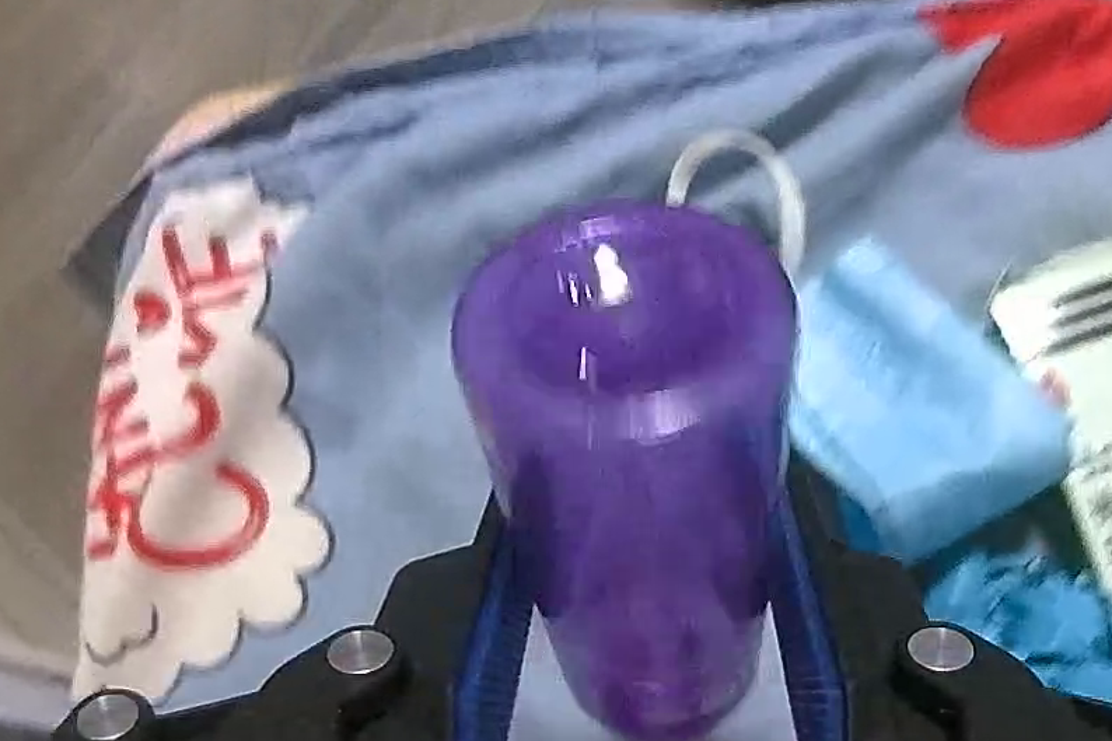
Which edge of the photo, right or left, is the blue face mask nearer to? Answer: Right
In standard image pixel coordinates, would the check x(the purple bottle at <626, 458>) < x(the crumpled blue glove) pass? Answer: Yes
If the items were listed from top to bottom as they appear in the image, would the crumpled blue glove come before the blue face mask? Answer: No
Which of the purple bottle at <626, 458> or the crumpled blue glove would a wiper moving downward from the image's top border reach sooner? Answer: The purple bottle
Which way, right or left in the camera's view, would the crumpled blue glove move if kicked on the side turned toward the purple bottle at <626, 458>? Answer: Right
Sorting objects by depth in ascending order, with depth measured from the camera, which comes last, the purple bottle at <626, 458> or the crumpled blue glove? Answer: The crumpled blue glove
